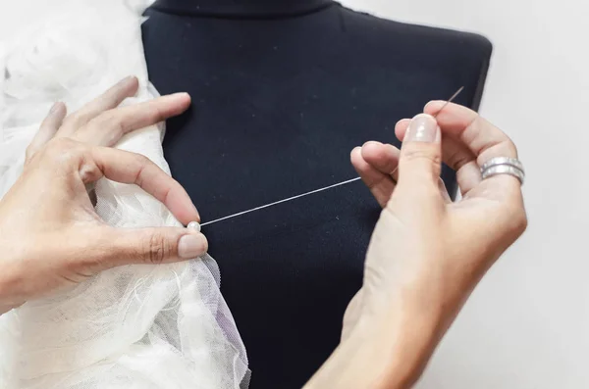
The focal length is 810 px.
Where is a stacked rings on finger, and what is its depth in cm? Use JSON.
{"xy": [504, 168], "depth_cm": 39.2}
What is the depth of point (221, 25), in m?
0.446
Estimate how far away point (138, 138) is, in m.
0.428
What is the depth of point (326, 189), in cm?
41.9
